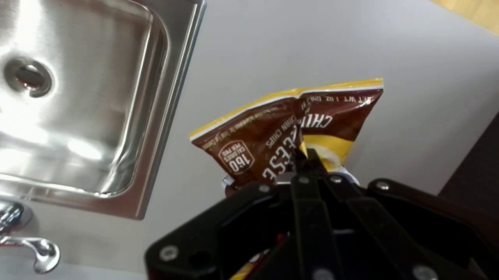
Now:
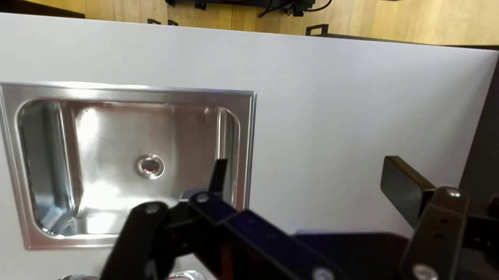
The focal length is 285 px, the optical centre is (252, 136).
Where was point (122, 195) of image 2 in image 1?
out of view
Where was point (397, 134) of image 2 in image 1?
[382, 126]
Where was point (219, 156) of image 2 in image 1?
[137, 92]
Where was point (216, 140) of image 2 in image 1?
[138, 68]
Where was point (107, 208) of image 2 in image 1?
out of view
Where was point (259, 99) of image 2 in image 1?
[207, 13]
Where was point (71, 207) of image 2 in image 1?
out of view
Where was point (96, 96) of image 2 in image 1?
out of view
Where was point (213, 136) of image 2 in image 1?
[136, 60]
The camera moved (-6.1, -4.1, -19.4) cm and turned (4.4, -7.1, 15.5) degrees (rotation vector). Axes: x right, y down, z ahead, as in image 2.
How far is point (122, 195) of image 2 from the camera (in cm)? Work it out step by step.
In image 1: out of view, so can't triangulate
Depth ≈ 72.1 cm
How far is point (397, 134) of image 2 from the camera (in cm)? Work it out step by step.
In image 1: (382, 126)
Lens distortion: small
With the camera's turn undone = (382, 126) rotated by (-4.4, 7.1, -15.5) degrees = (421, 106)
Shift in y = 106 - 134 = -28 px
Pixels from centre = 106 - 136 = -30 px
Depth = (focal length · move down - pixels from centre · move ahead) / shift = (285 · (-4.1) - (-30) · (-19.4)) / (-28) = (-1168.5 - 582) / (-28) = -1750.5 / (-28) = 62.5 cm
